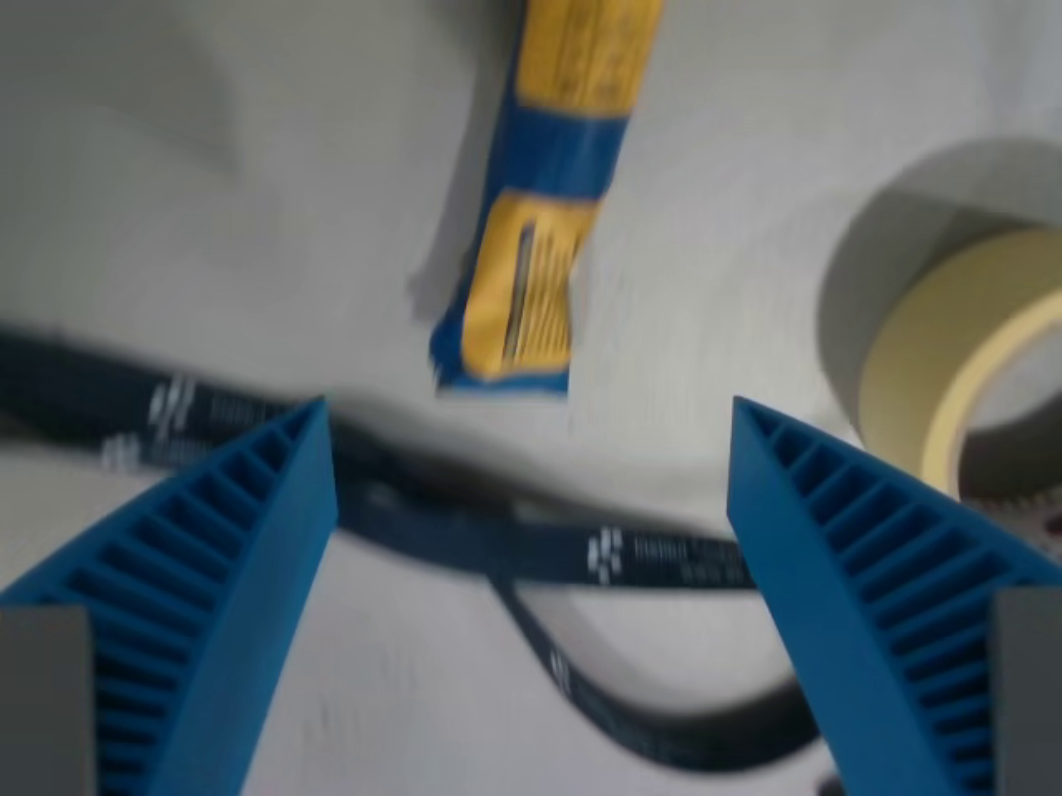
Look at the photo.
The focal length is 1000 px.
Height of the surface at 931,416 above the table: 0.045m
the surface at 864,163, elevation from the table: 0.000m
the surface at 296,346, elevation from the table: 0.000m
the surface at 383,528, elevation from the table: 0.016m
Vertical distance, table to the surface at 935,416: 0.047m
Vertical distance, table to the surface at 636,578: 0.015m
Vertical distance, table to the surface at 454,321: 0.023m
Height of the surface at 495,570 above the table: 0.018m
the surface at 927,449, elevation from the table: 0.046m
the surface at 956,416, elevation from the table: 0.049m
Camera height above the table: 0.281m
